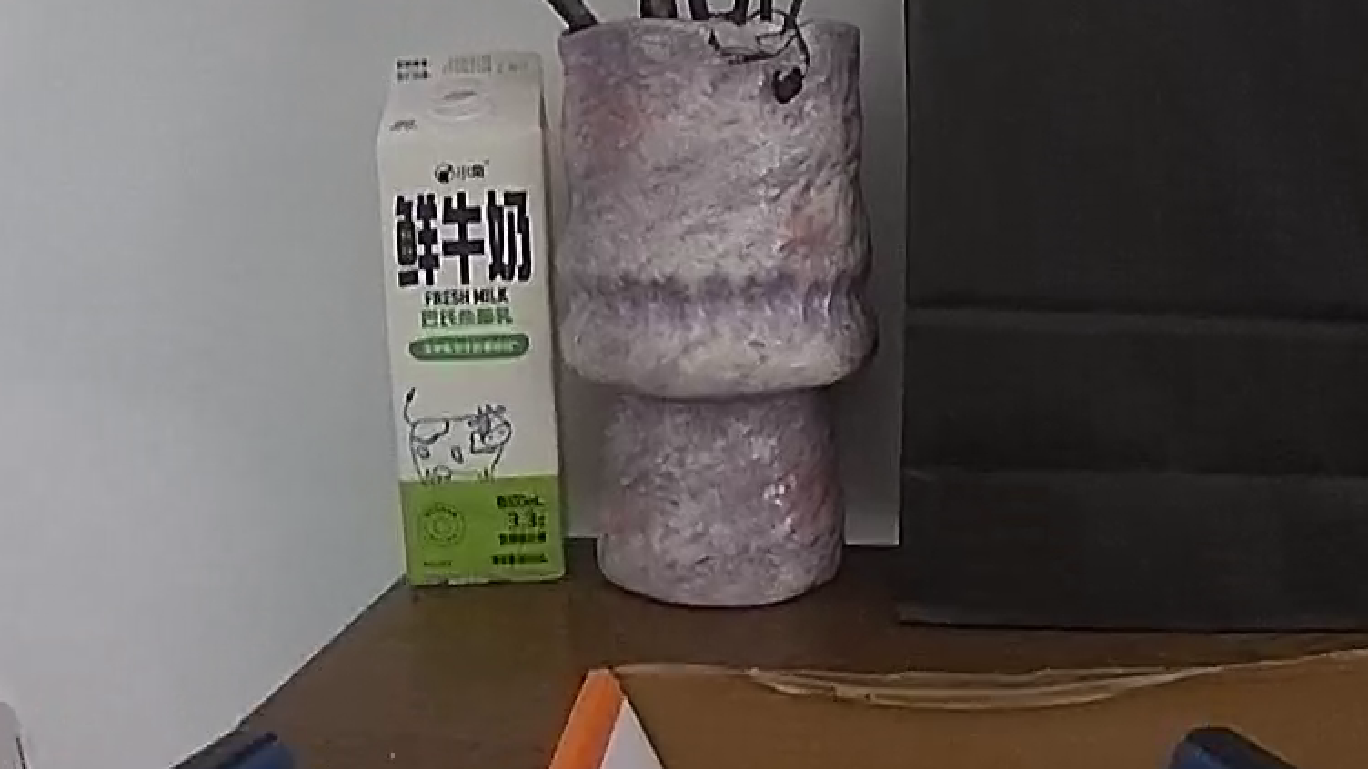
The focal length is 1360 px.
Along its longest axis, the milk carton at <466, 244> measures 23.1 cm.
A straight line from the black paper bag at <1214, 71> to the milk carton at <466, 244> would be 31.1 cm long.
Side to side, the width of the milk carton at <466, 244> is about 7.1 cm.
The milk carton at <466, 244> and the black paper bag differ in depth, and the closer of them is the black paper bag.
